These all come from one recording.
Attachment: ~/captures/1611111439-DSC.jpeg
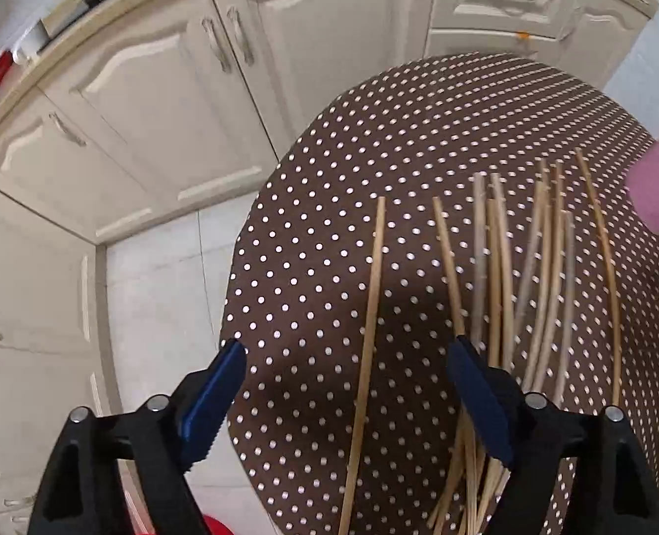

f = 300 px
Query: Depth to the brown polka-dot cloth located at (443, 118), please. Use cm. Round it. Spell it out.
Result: twenty-one centimetres
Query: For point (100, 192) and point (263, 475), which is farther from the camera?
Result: point (100, 192)
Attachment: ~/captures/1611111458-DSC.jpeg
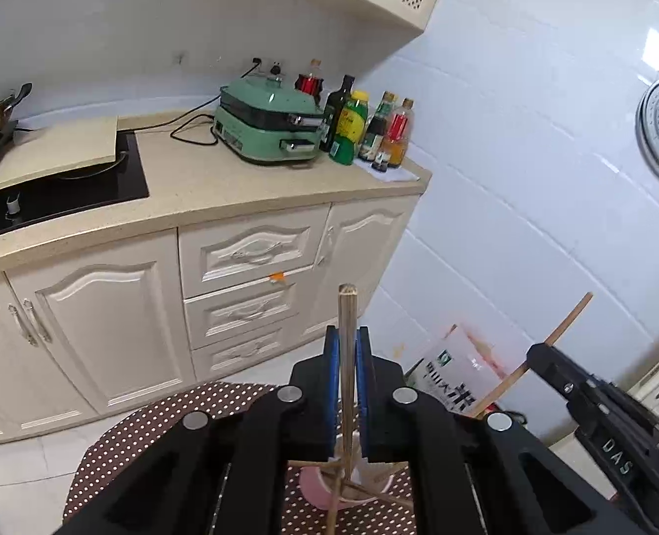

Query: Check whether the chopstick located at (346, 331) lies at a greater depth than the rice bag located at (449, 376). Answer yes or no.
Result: no
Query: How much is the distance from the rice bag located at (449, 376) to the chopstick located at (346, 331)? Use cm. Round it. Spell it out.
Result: ninety-three centimetres
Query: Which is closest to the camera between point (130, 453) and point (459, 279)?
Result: point (130, 453)
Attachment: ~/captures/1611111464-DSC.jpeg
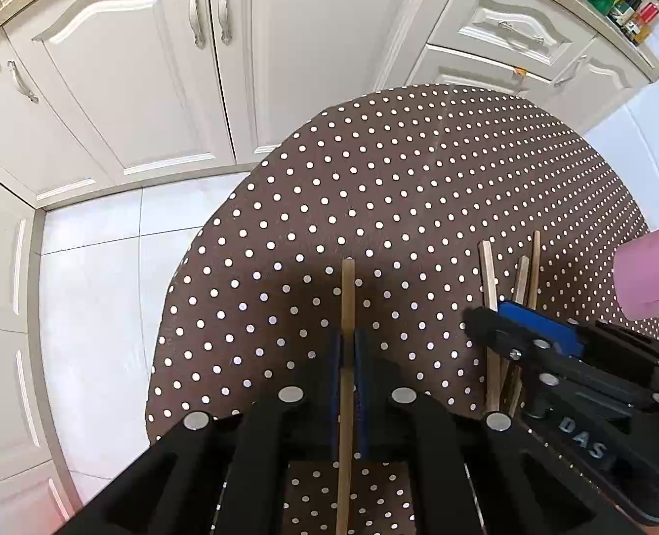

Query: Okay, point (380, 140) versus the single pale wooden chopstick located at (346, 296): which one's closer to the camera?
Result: the single pale wooden chopstick located at (346, 296)
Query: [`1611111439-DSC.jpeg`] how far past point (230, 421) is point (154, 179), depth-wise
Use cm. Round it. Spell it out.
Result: fifty-seven centimetres
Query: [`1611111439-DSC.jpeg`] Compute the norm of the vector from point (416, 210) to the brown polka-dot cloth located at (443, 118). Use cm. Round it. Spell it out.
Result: nine centimetres
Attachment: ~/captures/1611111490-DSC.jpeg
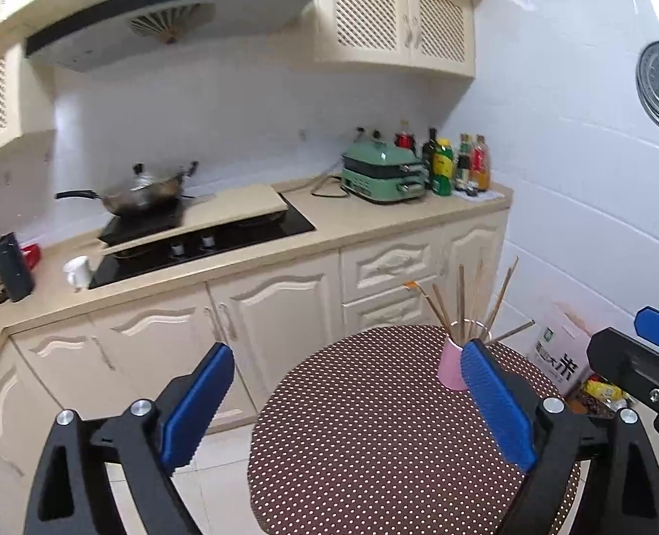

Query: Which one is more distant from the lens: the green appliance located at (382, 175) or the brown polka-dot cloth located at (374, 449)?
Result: the green appliance
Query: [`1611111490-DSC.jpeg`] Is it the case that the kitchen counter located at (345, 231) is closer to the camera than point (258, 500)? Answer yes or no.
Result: no
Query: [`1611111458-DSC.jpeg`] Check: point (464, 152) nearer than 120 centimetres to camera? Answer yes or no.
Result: yes
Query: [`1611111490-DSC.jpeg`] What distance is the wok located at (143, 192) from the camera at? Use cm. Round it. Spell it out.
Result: seventy-nine centimetres
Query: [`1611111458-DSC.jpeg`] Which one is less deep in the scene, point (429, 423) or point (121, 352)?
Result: point (429, 423)
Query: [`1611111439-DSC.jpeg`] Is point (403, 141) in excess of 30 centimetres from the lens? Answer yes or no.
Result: no
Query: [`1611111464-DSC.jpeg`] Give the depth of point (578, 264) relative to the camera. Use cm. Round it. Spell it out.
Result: eighteen centimetres
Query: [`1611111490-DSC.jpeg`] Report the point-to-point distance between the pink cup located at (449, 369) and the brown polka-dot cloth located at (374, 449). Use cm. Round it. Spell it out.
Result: nineteen centimetres
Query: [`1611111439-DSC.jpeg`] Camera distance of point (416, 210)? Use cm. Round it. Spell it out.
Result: nineteen centimetres
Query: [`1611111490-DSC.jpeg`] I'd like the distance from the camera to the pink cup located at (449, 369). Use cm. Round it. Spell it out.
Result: forty-eight centimetres
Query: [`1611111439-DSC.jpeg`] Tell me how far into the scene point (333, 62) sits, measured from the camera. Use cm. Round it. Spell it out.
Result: fifty-four centimetres
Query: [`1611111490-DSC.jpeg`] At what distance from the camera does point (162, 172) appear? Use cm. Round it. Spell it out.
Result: ninety-one centimetres
